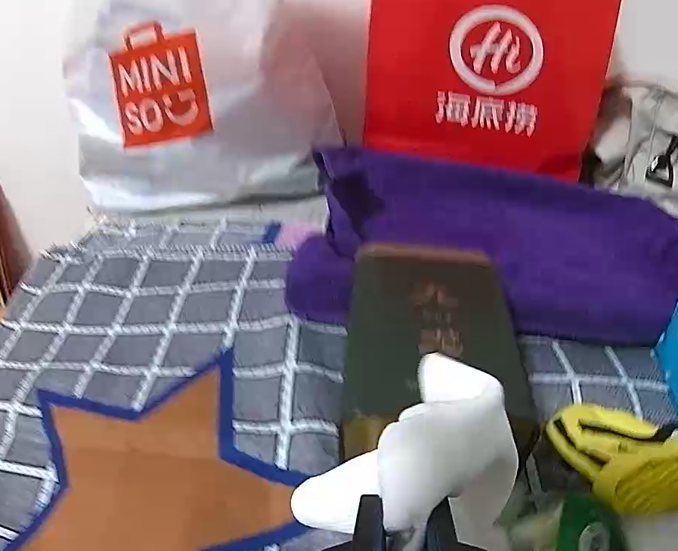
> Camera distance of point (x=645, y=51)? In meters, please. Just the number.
0.450
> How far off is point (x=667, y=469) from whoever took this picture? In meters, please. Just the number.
0.113
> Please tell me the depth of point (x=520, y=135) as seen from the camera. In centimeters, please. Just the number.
42.2
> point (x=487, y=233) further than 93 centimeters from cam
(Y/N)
N
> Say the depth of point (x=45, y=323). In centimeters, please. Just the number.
29.5
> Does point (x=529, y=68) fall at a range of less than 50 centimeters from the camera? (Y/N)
Y
